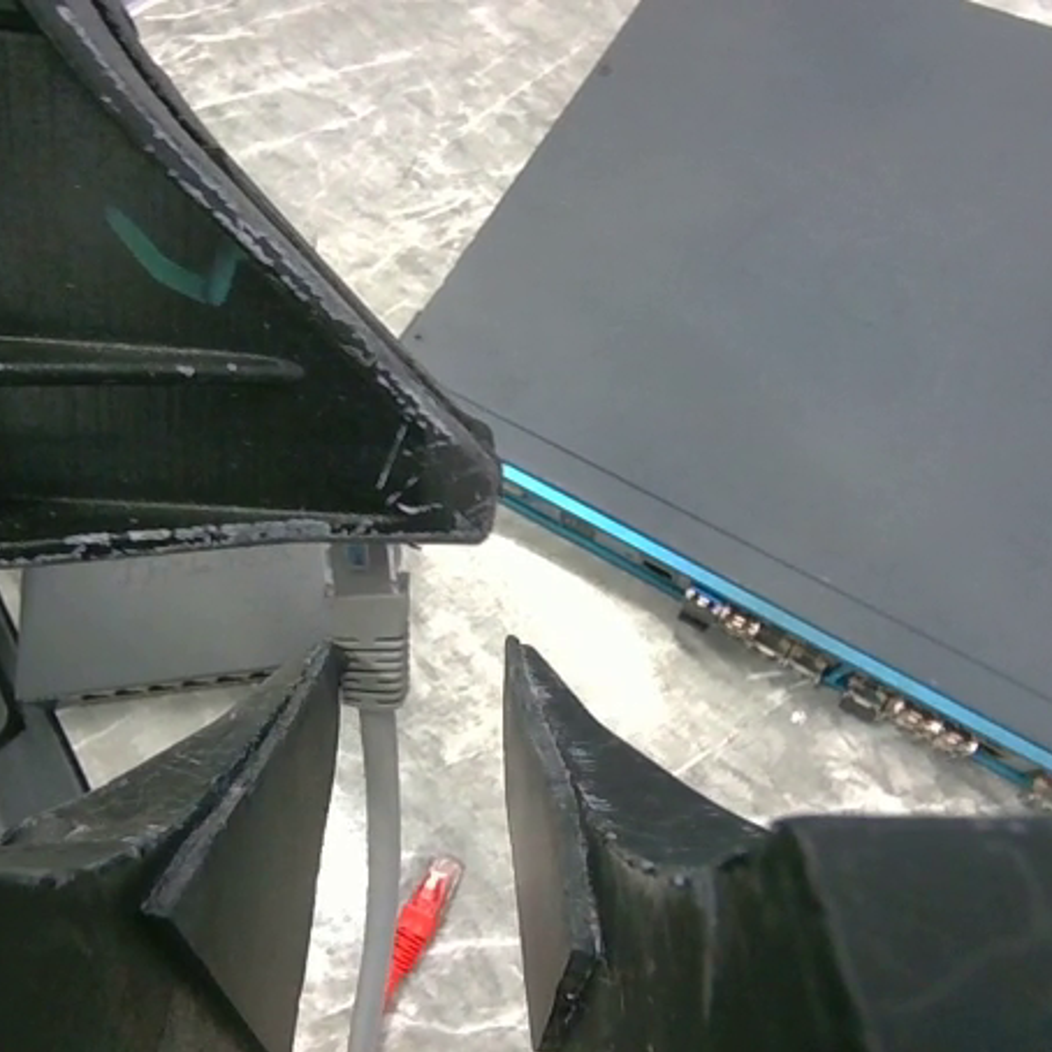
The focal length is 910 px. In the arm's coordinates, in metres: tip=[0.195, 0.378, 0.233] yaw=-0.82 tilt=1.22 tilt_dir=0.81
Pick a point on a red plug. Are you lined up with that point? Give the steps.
Red plug: pixel (422, 909)
Going straight down, the gripper lands at: (416, 663)
Gap right in the image ≈ -0.037 m
Gap up in the image ≈ -0.044 m
Image right, in the arm's axes = (cos(yaw), sin(yaw)) = (cos(-0.82), sin(-0.82)) = (0.682, -0.731)
Image up, in the arm's axes = (-sin(yaw), cos(yaw)) = (0.731, 0.682)
Move = gap right · image right + gap up · image up = -0.037 · (0.682, -0.731) + (-0.044) · (0.731, 0.682) = (-0.057, -0.003) m
New position = tip + move = (0.195, 0.378) + (-0.057, -0.003) = (0.138, 0.375) m
Distance to move = √((-0.057)² + (-0.003)²) = 0.057 m
Lined up (within 0.02 m)? 0.057 ≥ 0.02, so no
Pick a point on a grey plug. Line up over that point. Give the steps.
Grey plug: pixel (371, 608)
Going straight down, the gripper lands at: (416, 663)
Gap right in the image ≈ -0.006 m
Gap up in the image ≈ 0.008 m
Image right, in the arm's axes = (cos(yaw), sin(yaw)) = (cos(-0.82), sin(-0.82)) = (0.682, -0.731)
Image up, in the arm's axes = (-sin(yaw), cos(yaw)) = (0.731, 0.682)
Move = gap right · image right + gap up · image up = -0.006 · (0.682, -0.731) + 0.008 · (0.731, 0.682) = (0.002, 0.010) m
New position = tip + move = (0.195, 0.378) + (0.002, 0.010) = (0.197, 0.388) m
Distance to move = √(0.002² + 0.010²) = 0.010 m
Lined up to begin with (within 0.02 m)? 0.010 < 0.02, so yes
